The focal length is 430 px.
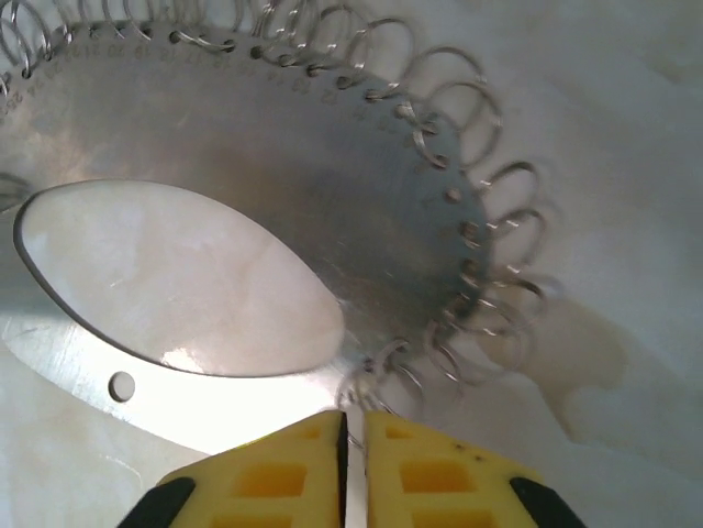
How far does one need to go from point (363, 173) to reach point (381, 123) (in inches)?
0.61

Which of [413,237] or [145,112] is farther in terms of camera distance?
[145,112]

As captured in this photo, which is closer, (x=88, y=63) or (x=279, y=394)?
(x=279, y=394)

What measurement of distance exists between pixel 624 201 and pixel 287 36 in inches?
4.25

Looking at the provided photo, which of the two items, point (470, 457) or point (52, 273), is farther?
point (52, 273)

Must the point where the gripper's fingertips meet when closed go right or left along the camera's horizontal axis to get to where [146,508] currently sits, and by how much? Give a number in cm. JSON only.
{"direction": "left", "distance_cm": 2.8}

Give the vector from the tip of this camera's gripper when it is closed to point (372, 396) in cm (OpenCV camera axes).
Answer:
(0.5, -0.1, 2.2)

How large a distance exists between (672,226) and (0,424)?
0.662ft

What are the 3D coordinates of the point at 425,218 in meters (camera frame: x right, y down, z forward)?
(0.020, -0.014, 0.119)

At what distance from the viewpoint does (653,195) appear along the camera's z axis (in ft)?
0.358

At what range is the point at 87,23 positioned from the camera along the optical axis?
0.147 metres

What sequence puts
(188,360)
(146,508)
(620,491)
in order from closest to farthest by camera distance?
(146,508) < (620,491) < (188,360)

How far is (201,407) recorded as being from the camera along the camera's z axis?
0.405 feet

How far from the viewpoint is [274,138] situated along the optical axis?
0.424 feet

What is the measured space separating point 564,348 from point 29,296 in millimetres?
161

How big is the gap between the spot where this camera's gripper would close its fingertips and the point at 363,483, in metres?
0.029

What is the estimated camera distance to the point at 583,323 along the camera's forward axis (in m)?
0.108

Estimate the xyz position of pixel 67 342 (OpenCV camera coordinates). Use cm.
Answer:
(-8.9, 2.3, 13.4)

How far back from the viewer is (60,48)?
14.8cm

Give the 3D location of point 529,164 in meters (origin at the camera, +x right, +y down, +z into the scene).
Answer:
(0.048, -0.028, 0.115)

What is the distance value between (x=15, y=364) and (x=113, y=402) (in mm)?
37

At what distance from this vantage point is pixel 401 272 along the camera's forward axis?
11.8 cm

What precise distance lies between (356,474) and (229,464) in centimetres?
5.6

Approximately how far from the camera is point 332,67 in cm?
12.9

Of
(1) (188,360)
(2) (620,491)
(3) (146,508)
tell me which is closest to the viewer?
(3) (146,508)

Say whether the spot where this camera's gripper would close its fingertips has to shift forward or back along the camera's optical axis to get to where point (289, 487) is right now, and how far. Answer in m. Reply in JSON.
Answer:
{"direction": "back", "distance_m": 0.022}

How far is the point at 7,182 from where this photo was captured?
14.5 centimetres
